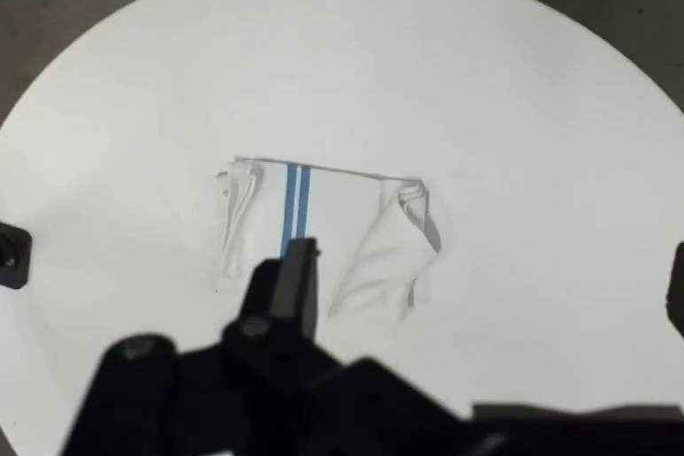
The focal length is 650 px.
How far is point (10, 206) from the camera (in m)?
0.73
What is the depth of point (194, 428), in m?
0.11
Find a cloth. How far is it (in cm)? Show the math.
Pixel: (292, 200)
Edge pixels: (222, 228), (434, 256)
Span in pixels = √((434 − 222)² + (256 − 228)²) = 214 px
Real span ≈ 22.4 cm
Distance from the camera = focal length × real span ÷ span in pixels = 650 × 22.4 ÷ 214 = 68.0 cm
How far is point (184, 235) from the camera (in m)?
0.71
